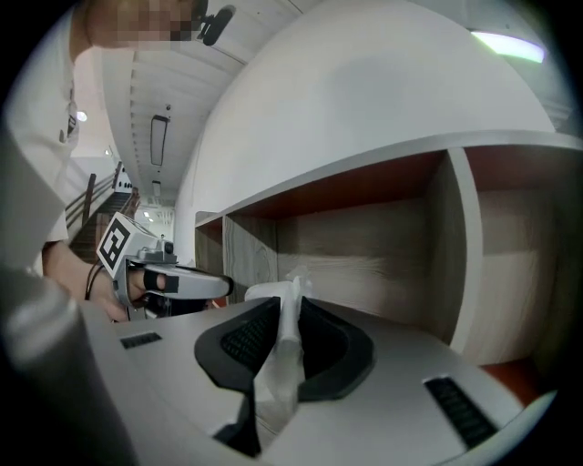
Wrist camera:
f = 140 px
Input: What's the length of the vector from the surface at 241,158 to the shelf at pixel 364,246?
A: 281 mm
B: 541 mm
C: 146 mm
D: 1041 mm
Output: B
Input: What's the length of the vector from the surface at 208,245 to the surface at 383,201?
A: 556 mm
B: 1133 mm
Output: A
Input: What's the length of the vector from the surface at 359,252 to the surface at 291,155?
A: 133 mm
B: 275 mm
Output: B
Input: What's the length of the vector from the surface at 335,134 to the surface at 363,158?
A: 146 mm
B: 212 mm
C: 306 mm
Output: B
